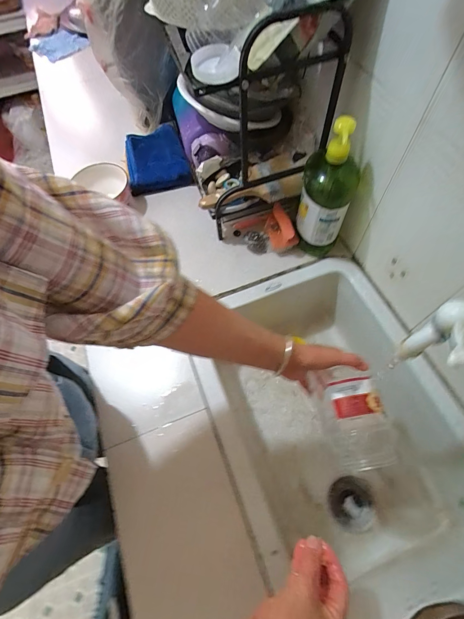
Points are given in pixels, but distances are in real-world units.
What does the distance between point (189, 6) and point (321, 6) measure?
20.4cm

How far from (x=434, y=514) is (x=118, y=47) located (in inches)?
46.45

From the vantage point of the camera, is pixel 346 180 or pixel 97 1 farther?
pixel 97 1

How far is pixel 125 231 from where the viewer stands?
265 mm

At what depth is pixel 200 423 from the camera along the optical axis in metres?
0.534

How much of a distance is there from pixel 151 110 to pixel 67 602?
1.545 meters

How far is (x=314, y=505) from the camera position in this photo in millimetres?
620

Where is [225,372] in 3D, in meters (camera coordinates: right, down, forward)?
(-0.017, 0.153, 0.743)

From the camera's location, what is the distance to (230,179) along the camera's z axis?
2.168ft

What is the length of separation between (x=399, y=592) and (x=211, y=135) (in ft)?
2.939

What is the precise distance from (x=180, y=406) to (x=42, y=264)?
397 mm

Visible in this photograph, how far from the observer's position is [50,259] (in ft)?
0.713

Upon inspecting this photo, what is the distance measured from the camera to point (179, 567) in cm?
50.3

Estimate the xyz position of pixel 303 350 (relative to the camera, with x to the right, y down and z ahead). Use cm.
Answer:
(10.6, 6.0, 45.1)

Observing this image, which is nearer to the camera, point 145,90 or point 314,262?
point 314,262

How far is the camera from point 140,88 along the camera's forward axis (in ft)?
2.501

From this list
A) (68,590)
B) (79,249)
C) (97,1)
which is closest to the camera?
(79,249)

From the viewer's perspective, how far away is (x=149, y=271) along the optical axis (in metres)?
0.274

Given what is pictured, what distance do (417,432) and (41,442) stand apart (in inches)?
25.29

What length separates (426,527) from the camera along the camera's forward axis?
0.585 m

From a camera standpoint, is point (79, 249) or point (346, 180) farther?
point (346, 180)

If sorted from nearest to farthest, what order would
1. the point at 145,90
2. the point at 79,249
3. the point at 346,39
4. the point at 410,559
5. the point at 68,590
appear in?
the point at 79,249, the point at 346,39, the point at 410,559, the point at 145,90, the point at 68,590

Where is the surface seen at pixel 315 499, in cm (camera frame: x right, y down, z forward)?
(17.1, 38.9, 62.3)
